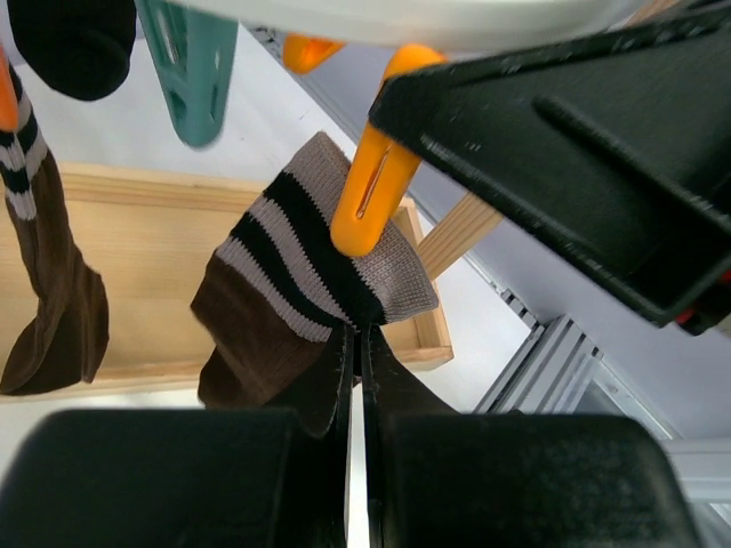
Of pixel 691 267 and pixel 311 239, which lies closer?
pixel 691 267

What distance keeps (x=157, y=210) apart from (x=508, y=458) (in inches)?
22.03

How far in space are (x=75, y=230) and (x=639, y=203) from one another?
532mm

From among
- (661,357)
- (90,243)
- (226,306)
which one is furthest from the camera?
(661,357)

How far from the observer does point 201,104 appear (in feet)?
0.439

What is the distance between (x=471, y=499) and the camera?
0.030m

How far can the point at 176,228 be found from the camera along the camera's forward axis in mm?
520

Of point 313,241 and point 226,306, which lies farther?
point 226,306

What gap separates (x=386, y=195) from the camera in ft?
0.381

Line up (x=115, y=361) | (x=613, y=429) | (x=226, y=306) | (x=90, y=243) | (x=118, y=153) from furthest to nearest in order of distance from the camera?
(x=118, y=153), (x=90, y=243), (x=115, y=361), (x=226, y=306), (x=613, y=429)

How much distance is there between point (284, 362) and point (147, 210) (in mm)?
430

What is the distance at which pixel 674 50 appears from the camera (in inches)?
3.42

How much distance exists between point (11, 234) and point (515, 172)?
20.76 inches

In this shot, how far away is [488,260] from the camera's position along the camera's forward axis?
0.726m

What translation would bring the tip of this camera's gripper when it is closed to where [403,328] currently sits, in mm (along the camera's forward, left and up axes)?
(432, -49, -46)

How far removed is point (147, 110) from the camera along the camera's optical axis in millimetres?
585

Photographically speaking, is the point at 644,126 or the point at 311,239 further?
the point at 311,239

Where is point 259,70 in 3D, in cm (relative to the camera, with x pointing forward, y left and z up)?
(70.6, 17.1, 33.2)

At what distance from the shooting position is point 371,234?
0.404 ft

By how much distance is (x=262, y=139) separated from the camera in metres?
0.640

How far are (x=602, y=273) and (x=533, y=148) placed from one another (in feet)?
0.100

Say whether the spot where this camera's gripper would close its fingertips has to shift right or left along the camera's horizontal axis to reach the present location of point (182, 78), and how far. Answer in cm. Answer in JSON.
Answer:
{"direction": "left", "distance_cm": 5.2}

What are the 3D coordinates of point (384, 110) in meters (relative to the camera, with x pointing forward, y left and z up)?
(0.100, -0.004, 0.038)

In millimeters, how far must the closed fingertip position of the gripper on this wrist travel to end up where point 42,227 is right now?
136

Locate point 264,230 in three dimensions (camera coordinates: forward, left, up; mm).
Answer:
(158, 36, 17)

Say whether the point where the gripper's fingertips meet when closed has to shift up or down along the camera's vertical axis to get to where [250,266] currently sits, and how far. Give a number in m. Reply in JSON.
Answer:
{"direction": "up", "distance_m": 0.024}

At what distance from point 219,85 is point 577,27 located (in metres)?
0.099
